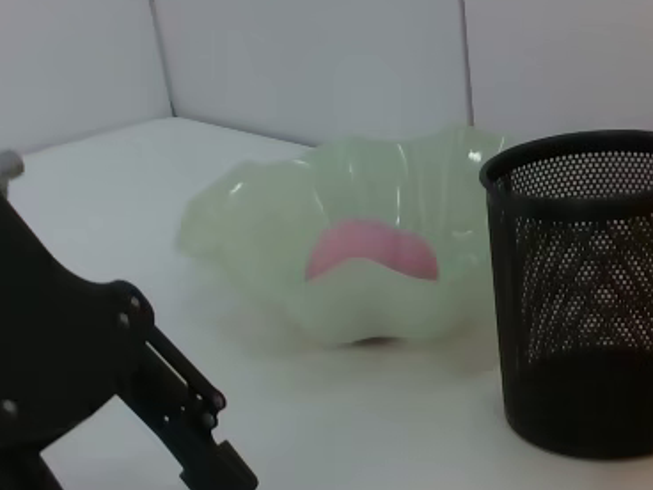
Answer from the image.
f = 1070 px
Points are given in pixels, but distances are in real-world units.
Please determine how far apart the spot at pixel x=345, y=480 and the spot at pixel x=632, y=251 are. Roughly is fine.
0.14 m
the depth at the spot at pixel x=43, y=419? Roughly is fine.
0.26 m
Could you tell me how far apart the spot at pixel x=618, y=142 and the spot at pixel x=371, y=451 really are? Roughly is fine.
0.16 m
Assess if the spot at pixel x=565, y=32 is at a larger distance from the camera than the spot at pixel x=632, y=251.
Yes
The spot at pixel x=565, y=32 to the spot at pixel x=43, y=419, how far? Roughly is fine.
0.45 m
